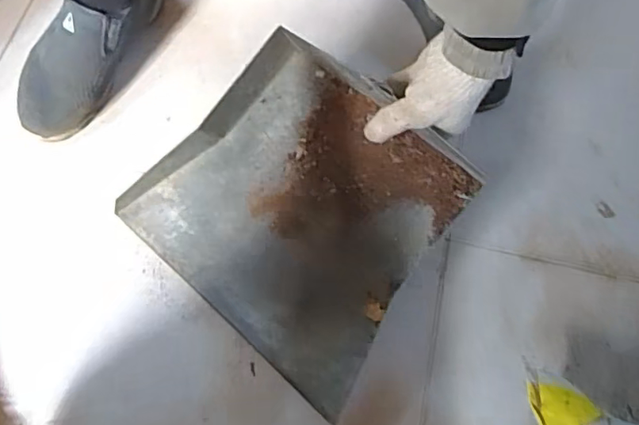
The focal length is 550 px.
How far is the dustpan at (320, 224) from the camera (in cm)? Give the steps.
Edge pixels: (117, 197), (343, 410)
True size ≈ 32.1 cm
Size in pixels = √((343 − 117)² + (410 − 197)²) = 311 px
Depth = focal length × true size / size in pixels = 550 × 32.1 / 311 = 56.8 cm
